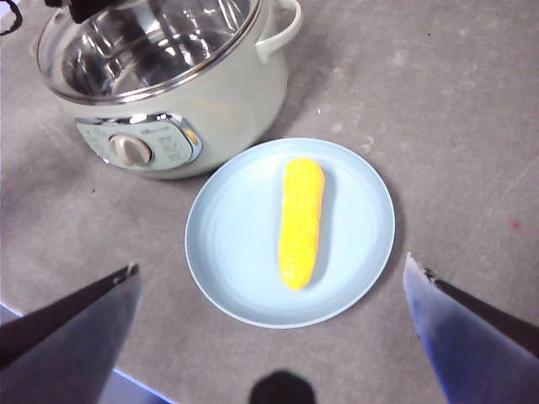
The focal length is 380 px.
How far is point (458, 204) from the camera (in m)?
0.357
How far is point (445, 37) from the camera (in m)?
0.474
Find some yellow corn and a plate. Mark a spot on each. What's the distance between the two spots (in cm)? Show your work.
Yellow corn: pixel (304, 176), depth ≈ 36.3 cm
Plate: pixel (232, 229), depth ≈ 38.7 cm
Gap in the image plane ≈ 8.9 cm
Depth gap = 38.7 - 36.3 = 2.4 cm
Straight-line distance = sqrt(gap in the image plane^2 + depth gap^2) = sqrt(8.9^2 + 2.4^2) = 9.2 cm
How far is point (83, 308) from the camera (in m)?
0.095
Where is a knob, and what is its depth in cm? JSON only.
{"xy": [131, 151], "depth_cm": 36.0}
